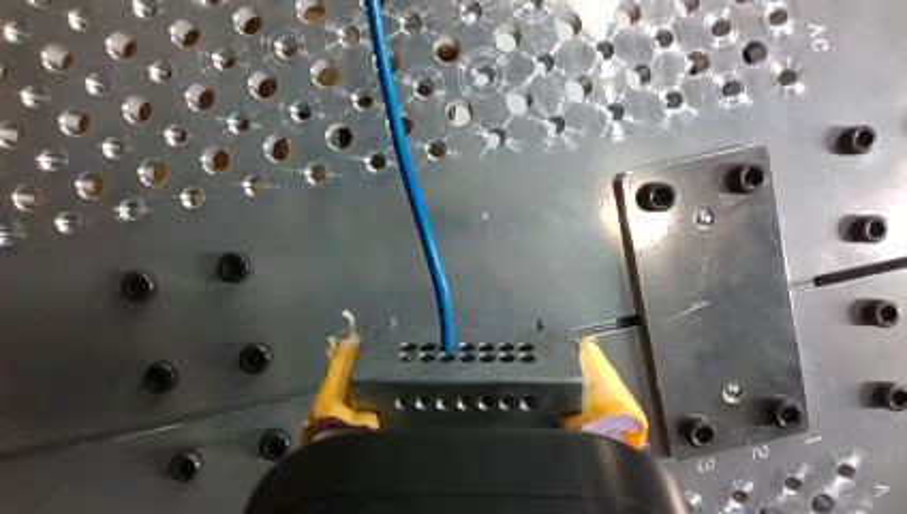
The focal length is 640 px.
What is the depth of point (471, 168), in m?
0.213
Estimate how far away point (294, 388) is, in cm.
21.6
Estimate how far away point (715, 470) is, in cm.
22.8
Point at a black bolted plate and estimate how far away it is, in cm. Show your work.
Pixel: (713, 300)
Edges: (690, 157), (735, 449)
Span in pixels = √((735 - 690)² + (449 - 157)²) = 295 px
Physical span ≈ 10.1 cm
Depth = focal length · physical span / span in pixels = 640 · 10.1 / 295 = 21.9 cm
